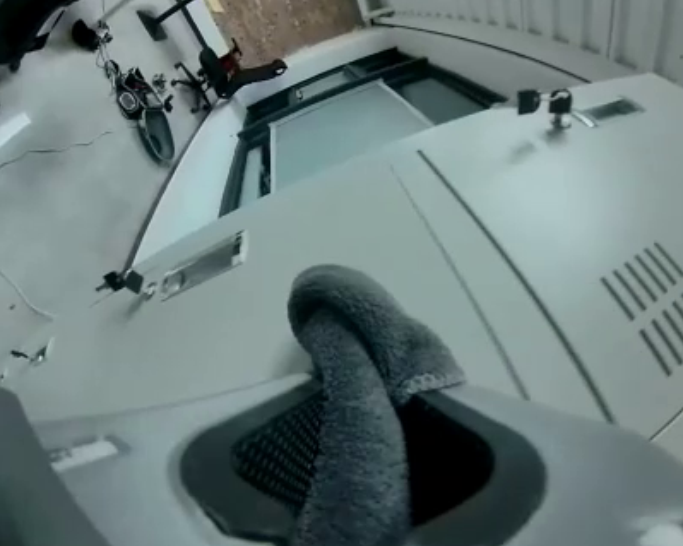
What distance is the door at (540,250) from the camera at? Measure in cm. Roughly 13 cm from the viewpoint.
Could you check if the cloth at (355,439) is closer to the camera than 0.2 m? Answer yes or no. Yes.
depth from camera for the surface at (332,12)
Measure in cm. Maybe 293 cm.
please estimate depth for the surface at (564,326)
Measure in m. 0.10 m.
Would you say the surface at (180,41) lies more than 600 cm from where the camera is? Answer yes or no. No.
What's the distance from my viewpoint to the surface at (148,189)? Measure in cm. Roughly 157 cm.
